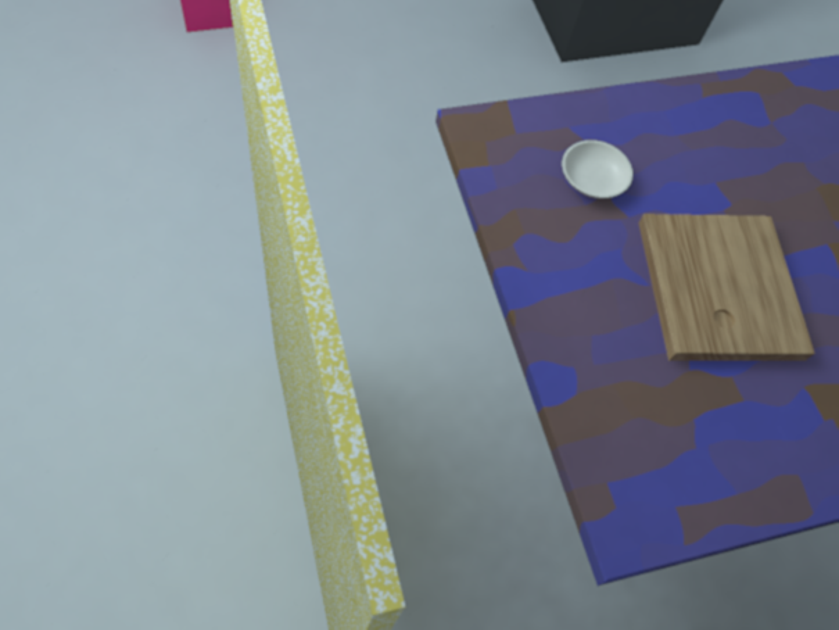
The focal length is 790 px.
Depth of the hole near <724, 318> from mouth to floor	6 millimeters
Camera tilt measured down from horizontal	62 deg
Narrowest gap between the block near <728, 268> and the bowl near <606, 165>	40 millimeters
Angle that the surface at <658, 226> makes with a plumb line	90 deg
